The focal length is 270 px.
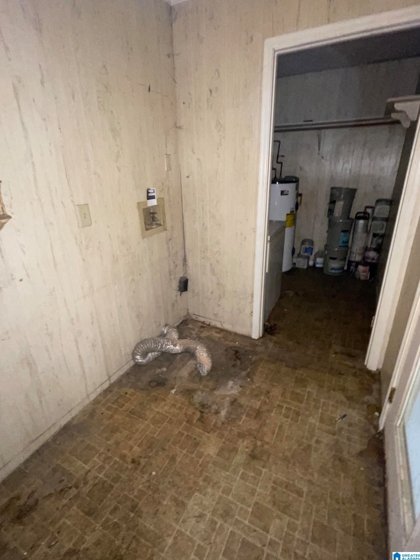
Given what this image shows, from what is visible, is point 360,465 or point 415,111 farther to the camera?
point 415,111

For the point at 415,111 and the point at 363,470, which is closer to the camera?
the point at 363,470

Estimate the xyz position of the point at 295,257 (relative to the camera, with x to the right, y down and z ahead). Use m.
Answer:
(1.33, -0.34, 4.24)

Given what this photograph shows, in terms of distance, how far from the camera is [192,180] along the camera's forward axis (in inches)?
91.2

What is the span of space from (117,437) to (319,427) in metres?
1.22

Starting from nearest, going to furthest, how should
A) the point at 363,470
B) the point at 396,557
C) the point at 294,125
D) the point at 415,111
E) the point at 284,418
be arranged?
1. the point at 396,557
2. the point at 363,470
3. the point at 284,418
4. the point at 415,111
5. the point at 294,125

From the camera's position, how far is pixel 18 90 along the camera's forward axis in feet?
4.02

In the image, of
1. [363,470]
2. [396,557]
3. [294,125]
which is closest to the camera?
[396,557]

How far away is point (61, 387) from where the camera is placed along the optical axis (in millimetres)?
1672

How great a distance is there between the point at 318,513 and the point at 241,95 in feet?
8.05

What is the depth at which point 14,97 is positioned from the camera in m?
1.22

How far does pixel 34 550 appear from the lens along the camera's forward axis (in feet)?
3.83

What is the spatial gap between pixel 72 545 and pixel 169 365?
1165mm

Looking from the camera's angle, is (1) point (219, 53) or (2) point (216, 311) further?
(2) point (216, 311)

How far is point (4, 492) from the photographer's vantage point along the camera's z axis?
4.54ft

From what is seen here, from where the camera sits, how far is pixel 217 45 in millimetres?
1874

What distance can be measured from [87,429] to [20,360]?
24.7 inches

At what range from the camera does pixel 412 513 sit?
1.05m

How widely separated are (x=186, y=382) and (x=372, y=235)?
3196 mm

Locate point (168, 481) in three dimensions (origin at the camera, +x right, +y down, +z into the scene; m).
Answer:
(-0.21, 1.04, 1.41)

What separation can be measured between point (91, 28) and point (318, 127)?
310cm

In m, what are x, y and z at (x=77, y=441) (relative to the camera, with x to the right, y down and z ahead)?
(-0.79, 0.96, 1.63)

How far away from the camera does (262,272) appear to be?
2273mm
